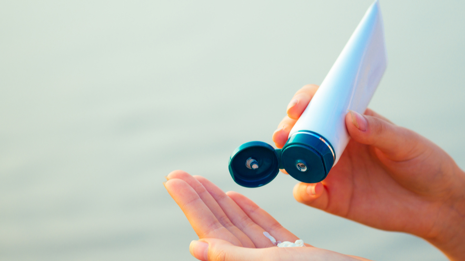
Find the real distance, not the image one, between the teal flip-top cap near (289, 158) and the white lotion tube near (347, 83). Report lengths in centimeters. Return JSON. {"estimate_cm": 7.7}
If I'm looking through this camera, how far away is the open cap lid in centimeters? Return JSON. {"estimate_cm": 32.0}
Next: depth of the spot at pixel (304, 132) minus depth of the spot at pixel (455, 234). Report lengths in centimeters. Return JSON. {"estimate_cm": -14.7}
